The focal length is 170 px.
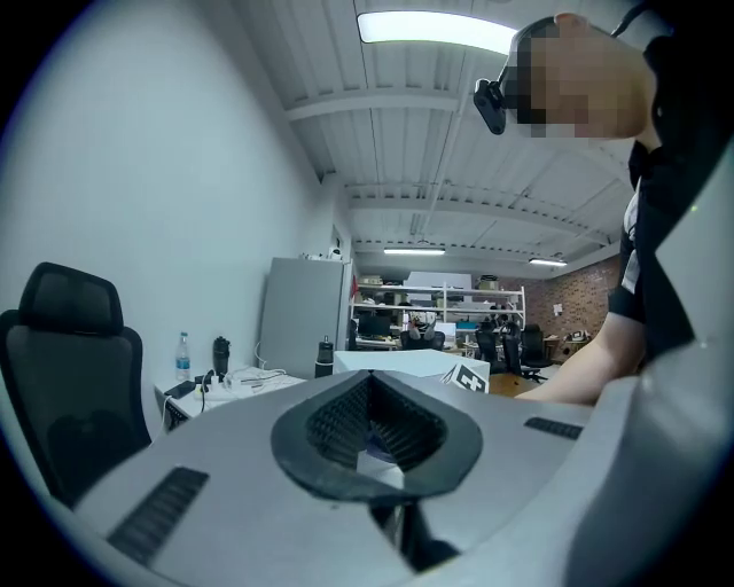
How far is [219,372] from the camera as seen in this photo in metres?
0.694

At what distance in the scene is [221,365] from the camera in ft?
2.327

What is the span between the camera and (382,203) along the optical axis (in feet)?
7.857

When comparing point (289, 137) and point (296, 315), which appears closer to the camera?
point (296, 315)

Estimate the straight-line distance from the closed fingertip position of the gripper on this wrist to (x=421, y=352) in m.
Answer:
0.667

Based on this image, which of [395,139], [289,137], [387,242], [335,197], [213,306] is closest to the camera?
[213,306]

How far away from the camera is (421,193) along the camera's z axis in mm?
2233

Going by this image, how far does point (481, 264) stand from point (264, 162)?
14.689 feet

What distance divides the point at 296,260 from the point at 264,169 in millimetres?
718

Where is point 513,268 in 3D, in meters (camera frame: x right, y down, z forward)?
(3.655, -0.451, 3.585)

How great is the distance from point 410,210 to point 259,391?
258.4cm

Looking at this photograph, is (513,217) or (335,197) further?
(513,217)

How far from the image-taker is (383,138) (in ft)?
4.798

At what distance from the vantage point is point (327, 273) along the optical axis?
108.2 cm

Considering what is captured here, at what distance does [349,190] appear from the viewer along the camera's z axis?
7.610ft

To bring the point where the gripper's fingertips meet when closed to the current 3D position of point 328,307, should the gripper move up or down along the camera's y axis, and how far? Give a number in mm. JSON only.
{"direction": "down", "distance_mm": 76}

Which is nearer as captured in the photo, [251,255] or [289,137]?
[251,255]

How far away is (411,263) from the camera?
13.276 feet

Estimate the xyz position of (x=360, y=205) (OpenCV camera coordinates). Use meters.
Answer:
(-0.099, -1.203, 2.427)

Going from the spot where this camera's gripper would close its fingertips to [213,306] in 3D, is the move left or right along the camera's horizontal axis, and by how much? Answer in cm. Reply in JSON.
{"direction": "left", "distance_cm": 81.4}

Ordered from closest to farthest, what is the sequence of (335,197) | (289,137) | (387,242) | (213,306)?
(213,306) < (289,137) < (335,197) < (387,242)

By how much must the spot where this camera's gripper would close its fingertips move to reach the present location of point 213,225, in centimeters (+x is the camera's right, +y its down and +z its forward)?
(-79.7, -37.1, 58.1)

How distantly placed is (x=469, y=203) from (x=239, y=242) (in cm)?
283.1

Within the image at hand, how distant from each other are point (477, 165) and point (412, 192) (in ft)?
3.054

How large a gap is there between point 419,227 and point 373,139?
1949mm

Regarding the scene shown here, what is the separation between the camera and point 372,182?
7.035 feet

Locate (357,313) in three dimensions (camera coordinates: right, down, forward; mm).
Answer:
(-244, 645, 4126)
